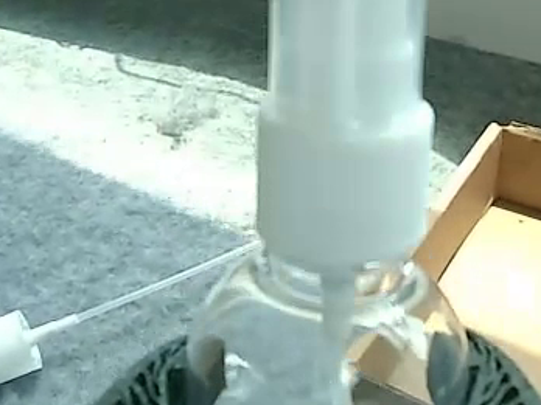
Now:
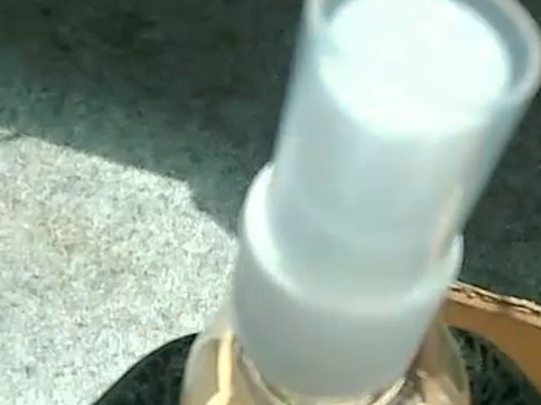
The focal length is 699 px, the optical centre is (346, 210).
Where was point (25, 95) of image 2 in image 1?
hidden
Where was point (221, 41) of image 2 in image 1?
[440, 86]
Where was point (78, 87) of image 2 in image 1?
hidden
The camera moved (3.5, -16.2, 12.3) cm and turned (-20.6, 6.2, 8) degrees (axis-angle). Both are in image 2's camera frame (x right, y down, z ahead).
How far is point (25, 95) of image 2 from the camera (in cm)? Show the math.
Same point in image 1: hidden, so can't triangulate
Depth by eye: about 22.9 cm
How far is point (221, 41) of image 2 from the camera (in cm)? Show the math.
Same point in image 1: (440, 86)
Lens distortion: small
Without the rotation = (440, 86) rotated by (20.6, -6.2, -8) degrees = (331, -210)
Disparity in y = -210 - 41 = -251 px
Pixels from centre = -210 - 210 = -420 px
Depth = (focal length * move down - pixels from centre * move ahead) / disparity = (699 * (-16.2) - (-420) * 12.3) / (-251) = (-11323.8 - (-5166)) / (-251) = -6157.8 / (-251) = 24.5 cm
